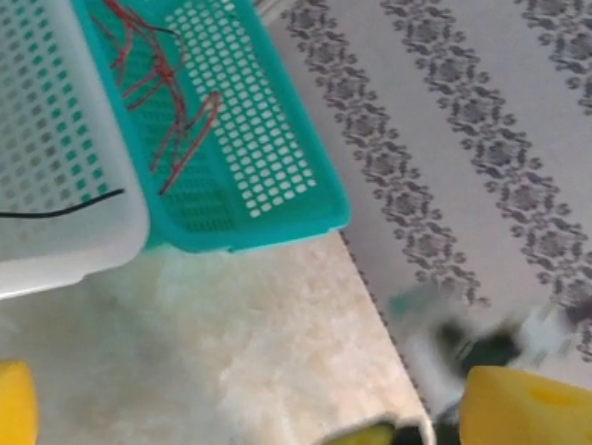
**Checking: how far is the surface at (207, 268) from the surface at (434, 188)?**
35.4 cm

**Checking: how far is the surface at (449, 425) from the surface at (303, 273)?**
40.4 cm

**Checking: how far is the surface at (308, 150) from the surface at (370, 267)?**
28.8 cm

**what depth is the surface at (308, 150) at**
58.7 cm

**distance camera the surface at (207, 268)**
54.3 cm

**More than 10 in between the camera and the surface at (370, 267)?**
yep

